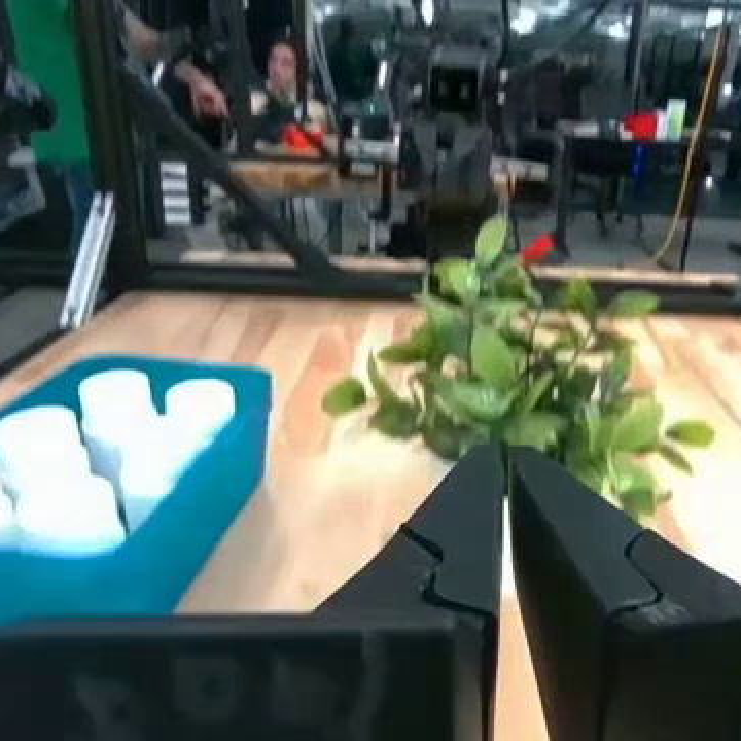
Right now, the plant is 8 inches from the gripper tips.
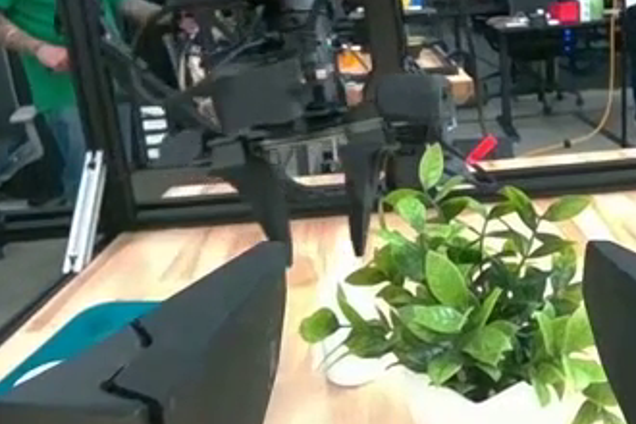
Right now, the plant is 8 inches from the gripper tips.
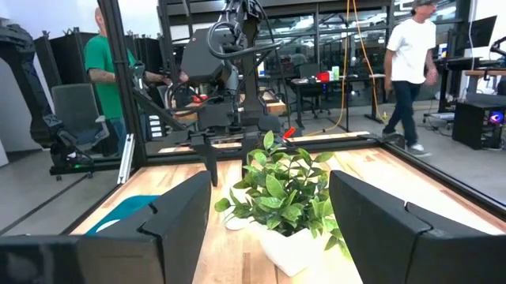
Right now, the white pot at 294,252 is 10 inches from the gripper tips.
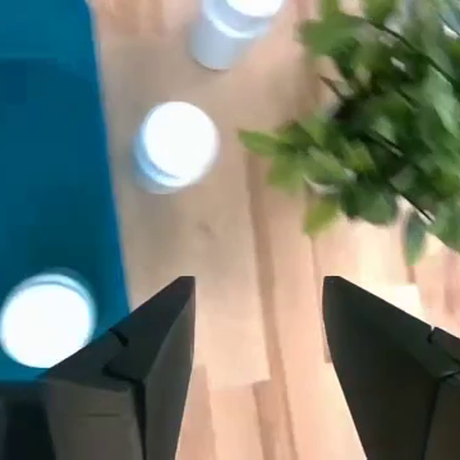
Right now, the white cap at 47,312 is 4 inches from the gripper tips.
